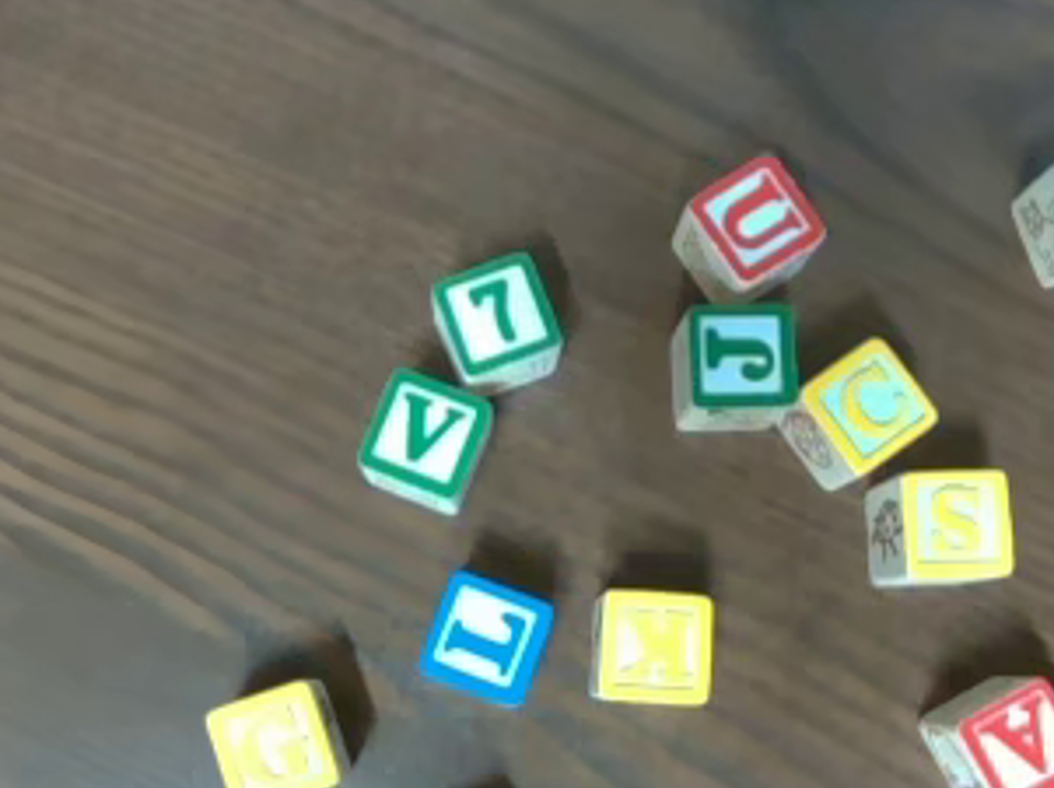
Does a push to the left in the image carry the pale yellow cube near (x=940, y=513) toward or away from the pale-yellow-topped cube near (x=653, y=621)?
toward
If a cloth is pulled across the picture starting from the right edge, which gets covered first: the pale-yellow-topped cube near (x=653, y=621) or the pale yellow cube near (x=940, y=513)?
the pale yellow cube
